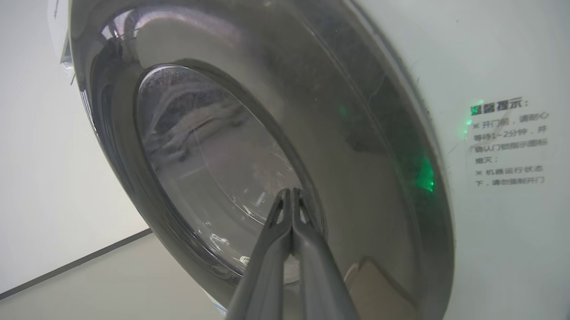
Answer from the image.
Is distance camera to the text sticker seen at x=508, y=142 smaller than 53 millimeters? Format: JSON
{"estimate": false}

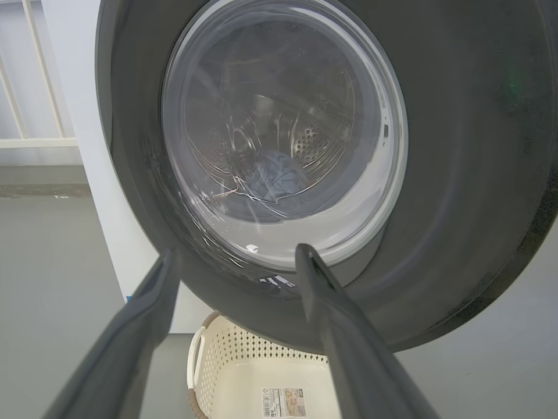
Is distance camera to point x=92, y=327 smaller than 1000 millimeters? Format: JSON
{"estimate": true}

